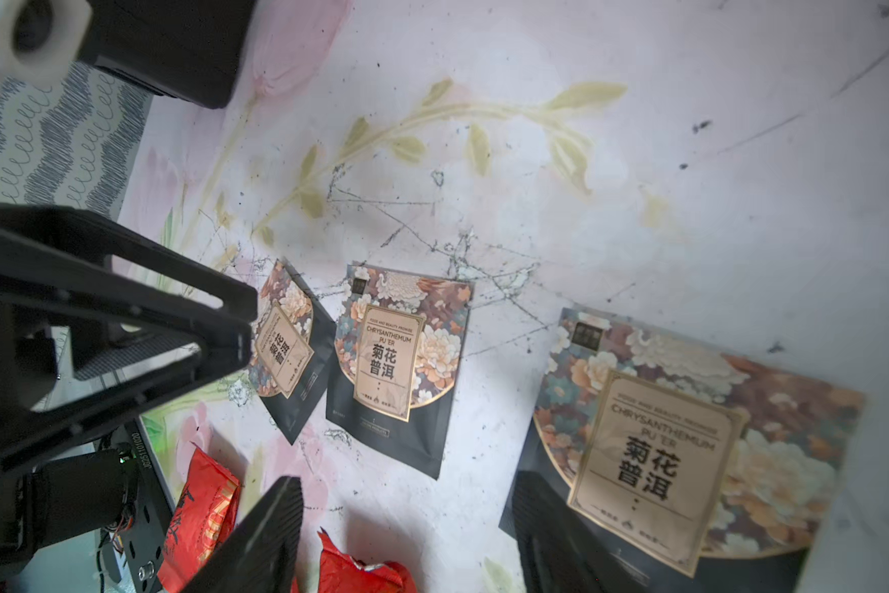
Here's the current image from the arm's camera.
Prompt: Does the packet at <393, 373> lie closer than 19 centimeters to the tips of the claw? (yes/no)
Response: Yes

